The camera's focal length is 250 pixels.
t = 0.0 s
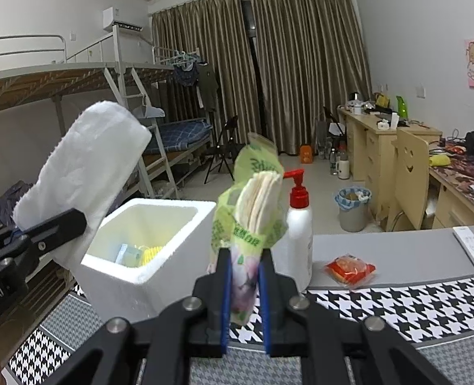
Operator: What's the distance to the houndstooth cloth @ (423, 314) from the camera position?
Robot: Roughly 0.27 metres from the viewpoint.
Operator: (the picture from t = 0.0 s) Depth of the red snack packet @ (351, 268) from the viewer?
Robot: I'd say 0.37 metres.
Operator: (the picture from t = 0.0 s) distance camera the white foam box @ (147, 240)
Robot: I'd say 0.42 metres.
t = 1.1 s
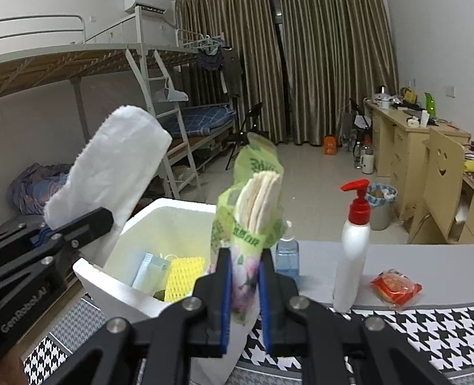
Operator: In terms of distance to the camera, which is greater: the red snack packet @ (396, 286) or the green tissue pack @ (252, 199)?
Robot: The red snack packet sits farther back.
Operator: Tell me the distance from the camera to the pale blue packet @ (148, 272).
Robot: Its depth is about 0.31 metres.
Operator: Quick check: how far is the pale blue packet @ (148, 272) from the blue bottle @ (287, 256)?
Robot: The distance is about 0.20 metres.
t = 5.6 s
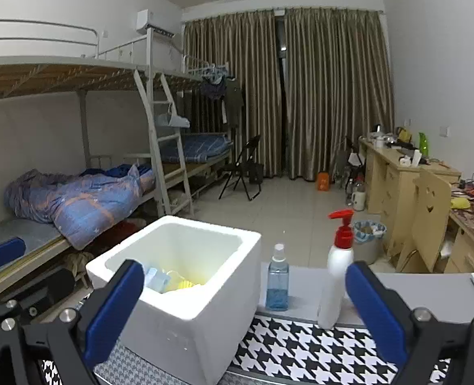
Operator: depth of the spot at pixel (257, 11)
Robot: That's 3.20 metres.
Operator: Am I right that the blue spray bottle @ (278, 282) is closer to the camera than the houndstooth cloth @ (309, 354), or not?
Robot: no
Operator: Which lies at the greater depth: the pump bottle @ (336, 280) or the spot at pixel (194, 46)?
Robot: The spot at pixel (194, 46), by depth.
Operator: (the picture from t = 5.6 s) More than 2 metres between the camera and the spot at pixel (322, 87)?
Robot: yes
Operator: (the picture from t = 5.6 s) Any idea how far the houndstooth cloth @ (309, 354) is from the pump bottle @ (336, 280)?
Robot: About 0.12 metres.
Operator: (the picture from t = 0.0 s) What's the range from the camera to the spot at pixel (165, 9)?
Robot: It's about 3.30 metres away.
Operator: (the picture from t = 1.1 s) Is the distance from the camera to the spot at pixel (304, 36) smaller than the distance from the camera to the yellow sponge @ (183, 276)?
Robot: no
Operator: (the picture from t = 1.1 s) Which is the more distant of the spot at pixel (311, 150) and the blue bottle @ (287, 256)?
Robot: It's the spot at pixel (311, 150).
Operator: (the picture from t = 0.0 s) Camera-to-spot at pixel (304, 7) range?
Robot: About 2.86 metres.
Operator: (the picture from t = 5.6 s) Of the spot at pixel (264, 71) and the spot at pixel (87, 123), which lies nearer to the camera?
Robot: The spot at pixel (87, 123).
